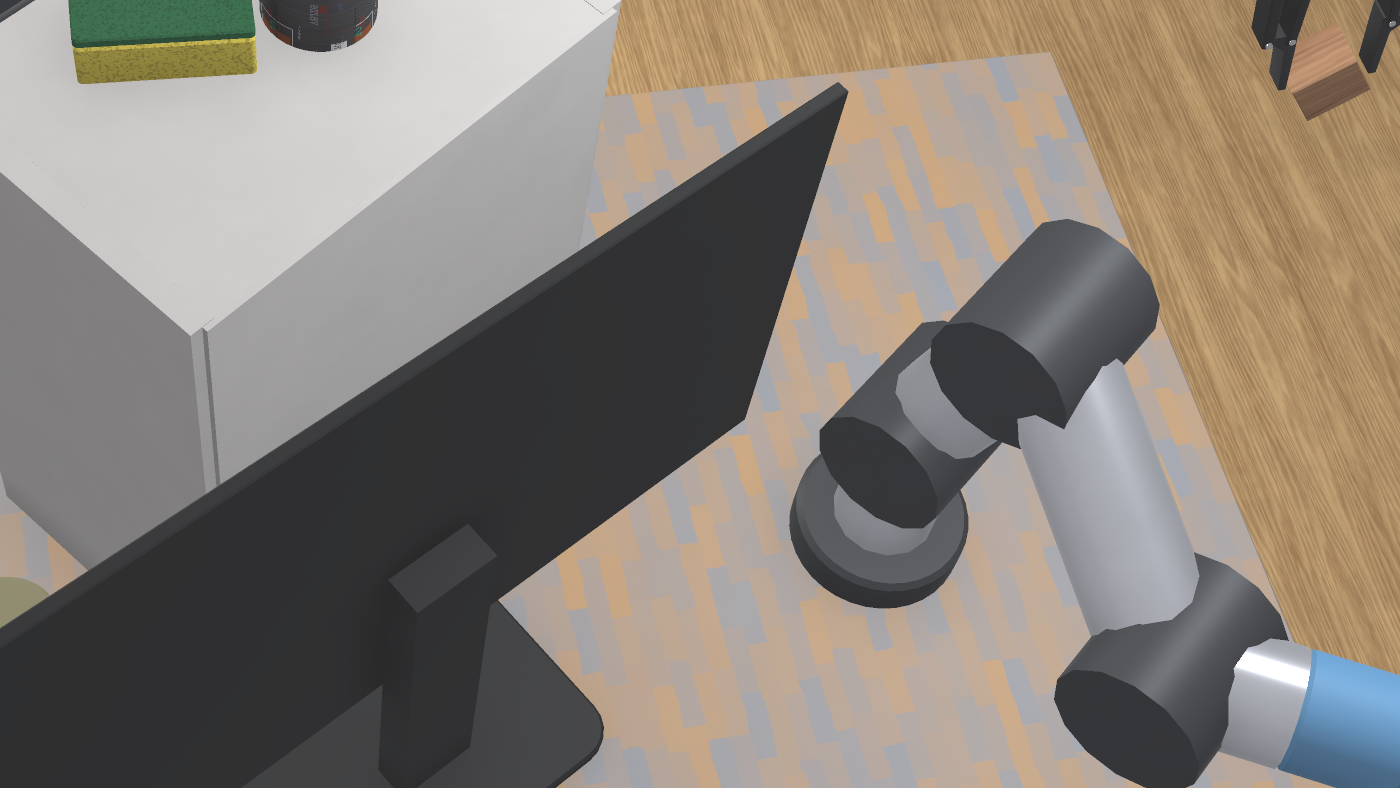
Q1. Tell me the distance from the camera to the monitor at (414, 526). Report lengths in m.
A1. Roughly 1.13 metres

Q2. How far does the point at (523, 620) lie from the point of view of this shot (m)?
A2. Roughly 1.47 metres

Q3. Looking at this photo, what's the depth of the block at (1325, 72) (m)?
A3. Roughly 1.39 metres

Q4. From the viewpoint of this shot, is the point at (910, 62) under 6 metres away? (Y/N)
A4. Y

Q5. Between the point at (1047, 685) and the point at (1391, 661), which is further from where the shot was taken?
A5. The point at (1391, 661)

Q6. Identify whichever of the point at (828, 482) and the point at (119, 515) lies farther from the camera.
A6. The point at (828, 482)

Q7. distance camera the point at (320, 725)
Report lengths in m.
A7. Roughly 1.25 metres

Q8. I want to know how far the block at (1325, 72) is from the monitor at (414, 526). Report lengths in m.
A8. Roughly 0.67 metres

